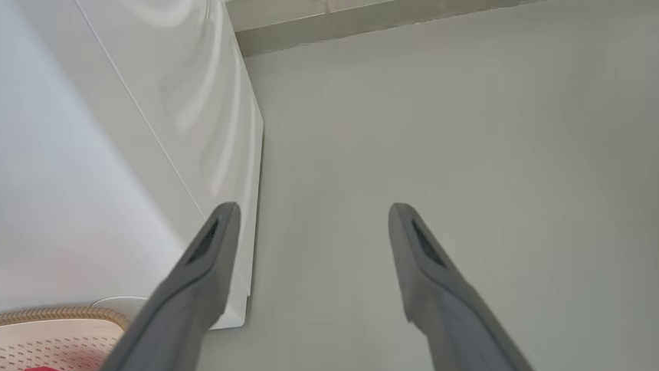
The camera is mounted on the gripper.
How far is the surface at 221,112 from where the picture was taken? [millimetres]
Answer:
Roughly 472 mm.
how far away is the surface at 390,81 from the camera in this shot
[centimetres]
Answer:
Roughly 78.3 cm.
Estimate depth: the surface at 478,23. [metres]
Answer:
Roughly 0.877 m.
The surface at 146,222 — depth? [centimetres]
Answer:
Roughly 30.3 cm.
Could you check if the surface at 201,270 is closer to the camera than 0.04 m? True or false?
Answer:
False.
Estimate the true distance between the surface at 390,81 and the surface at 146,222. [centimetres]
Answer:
Roughly 60.8 cm.
